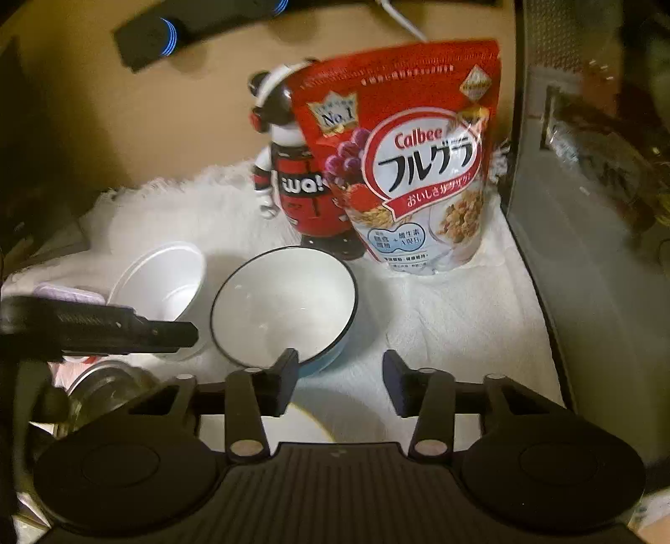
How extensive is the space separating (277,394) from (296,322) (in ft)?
0.820

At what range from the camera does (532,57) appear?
0.201 m

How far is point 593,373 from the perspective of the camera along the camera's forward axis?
17.0 cm

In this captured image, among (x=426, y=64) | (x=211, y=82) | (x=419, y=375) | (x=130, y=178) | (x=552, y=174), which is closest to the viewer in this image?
(x=419, y=375)

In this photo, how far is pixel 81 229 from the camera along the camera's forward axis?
37.6 centimetres

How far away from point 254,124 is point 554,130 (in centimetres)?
32.7

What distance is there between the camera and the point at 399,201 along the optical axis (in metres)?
0.292

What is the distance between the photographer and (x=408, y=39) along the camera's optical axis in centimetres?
28.4

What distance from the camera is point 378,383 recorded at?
0.280 m

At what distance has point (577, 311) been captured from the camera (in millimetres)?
203

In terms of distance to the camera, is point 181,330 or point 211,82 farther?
point 211,82

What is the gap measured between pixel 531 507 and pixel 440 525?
1.7 centimetres

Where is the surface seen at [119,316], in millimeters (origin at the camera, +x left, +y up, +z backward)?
(131, -21, -153)

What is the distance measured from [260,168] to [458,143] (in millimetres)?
216

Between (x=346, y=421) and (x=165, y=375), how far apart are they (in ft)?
0.724

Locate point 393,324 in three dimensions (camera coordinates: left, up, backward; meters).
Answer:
(-0.057, -0.044, -0.320)

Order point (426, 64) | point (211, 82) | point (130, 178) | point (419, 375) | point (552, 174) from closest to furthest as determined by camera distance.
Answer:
point (419, 375), point (426, 64), point (552, 174), point (211, 82), point (130, 178)

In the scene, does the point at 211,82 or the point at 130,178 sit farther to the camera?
the point at 130,178

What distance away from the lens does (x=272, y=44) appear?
29.8cm

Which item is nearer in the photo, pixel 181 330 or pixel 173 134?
pixel 181 330

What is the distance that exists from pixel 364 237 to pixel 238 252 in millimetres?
190

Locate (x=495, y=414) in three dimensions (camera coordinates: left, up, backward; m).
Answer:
(-0.038, -0.032, -0.064)

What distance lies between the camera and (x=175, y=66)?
311 mm
